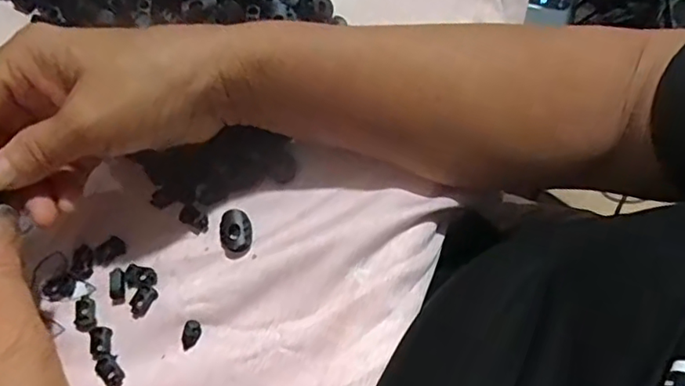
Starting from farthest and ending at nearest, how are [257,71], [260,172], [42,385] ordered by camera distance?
[260,172], [257,71], [42,385]

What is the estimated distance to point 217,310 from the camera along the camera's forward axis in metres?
0.31

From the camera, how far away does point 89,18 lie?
35.0 cm

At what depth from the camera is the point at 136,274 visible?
313 millimetres

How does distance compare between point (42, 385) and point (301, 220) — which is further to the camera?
point (301, 220)

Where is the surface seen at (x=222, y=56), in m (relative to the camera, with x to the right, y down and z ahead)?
(-0.055, -0.062, 0.267)

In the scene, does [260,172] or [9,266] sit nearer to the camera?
[9,266]

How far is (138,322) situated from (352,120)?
15.4 cm

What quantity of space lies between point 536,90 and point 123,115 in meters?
0.19

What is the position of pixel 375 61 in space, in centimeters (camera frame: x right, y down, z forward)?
(1.6, -6.4, 28.4)

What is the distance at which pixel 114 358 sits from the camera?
0.982 feet

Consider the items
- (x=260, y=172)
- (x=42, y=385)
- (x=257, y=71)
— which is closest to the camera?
(x=42, y=385)

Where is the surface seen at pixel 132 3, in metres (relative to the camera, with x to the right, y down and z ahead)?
(-0.126, -0.114, 0.350)

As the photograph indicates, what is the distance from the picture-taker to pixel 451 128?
0.960 feet

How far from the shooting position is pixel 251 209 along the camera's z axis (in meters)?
0.33

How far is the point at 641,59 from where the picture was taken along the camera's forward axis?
290 millimetres

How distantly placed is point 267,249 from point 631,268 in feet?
0.58

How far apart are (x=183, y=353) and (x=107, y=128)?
0.403ft

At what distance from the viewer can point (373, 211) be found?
0.32m

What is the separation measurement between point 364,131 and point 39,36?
6.15 inches

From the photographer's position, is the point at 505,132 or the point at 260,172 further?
the point at 260,172

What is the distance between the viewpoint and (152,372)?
0.980ft

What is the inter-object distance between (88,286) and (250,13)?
182 mm
